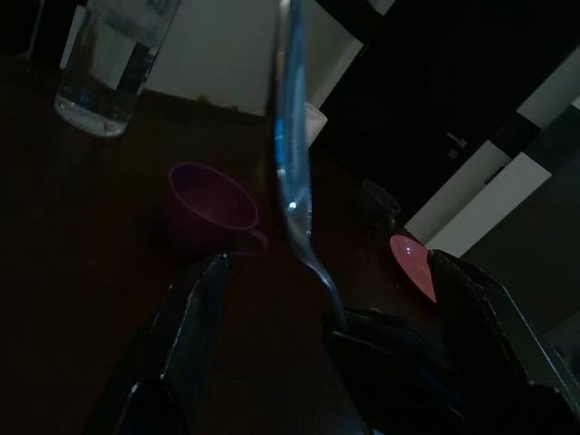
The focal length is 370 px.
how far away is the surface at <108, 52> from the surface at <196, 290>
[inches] They're about 14 inches apart.
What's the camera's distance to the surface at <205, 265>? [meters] That's 0.09 meters.
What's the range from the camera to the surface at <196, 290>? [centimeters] Somewhere near 8 centimeters.
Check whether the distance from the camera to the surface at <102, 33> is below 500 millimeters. Yep
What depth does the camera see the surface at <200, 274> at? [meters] Around 0.09 meters.
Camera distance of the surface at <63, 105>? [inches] That's 15 inches.
